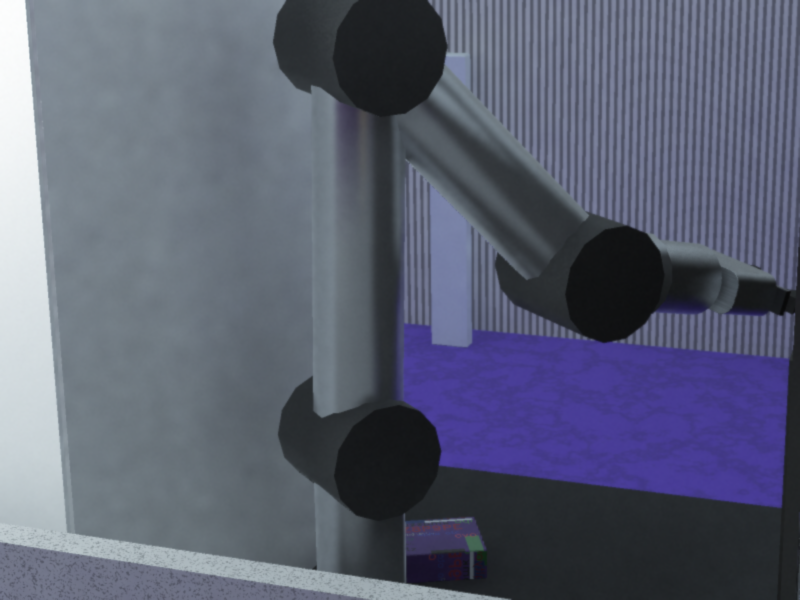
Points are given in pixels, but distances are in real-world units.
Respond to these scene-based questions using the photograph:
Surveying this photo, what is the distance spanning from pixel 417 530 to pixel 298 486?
0.406 feet

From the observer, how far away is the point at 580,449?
4.056 meters

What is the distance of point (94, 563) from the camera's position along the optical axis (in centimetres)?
82.2

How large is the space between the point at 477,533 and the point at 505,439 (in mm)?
2621

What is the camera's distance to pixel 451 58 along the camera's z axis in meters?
4.592

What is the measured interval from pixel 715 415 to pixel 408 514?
108.23 inches

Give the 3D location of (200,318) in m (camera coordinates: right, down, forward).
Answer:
(-0.153, 0.014, 1.298)

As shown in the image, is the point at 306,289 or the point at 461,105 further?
the point at 306,289

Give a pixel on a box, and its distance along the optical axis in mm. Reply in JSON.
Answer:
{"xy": [444, 550], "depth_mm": 1483}

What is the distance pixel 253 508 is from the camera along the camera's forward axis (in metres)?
1.406

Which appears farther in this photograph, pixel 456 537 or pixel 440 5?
pixel 440 5

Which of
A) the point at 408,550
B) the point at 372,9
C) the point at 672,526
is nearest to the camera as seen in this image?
the point at 372,9

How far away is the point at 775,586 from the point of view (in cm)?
146.7

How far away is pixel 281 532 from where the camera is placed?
57.31 inches

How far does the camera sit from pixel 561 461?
13.074 ft

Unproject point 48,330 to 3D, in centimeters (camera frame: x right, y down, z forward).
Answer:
(-23.5, 2.0, 113.5)

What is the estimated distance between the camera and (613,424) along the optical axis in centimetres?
421.3

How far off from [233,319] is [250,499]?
0.160 m
